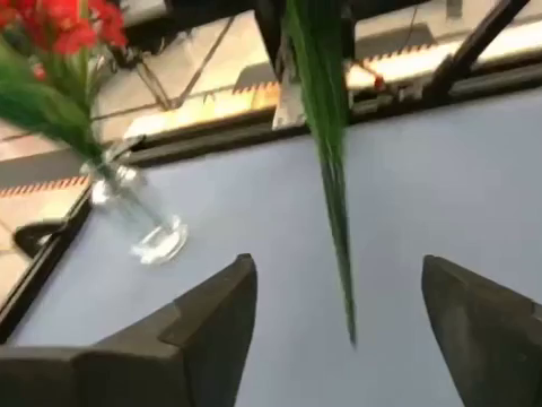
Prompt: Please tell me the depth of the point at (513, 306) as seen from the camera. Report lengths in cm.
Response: Around 6.7 centimeters.

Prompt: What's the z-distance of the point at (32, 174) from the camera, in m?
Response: 2.841 meters from the camera.

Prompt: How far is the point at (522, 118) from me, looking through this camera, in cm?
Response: The point at (522, 118) sits about 39.5 centimeters away.

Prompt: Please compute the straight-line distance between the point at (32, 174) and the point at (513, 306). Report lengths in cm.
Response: roughly 330.4 centimeters

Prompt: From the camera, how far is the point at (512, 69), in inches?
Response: The point at (512, 69) sits about 17.6 inches away.

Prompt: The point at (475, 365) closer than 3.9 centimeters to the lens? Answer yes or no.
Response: No.

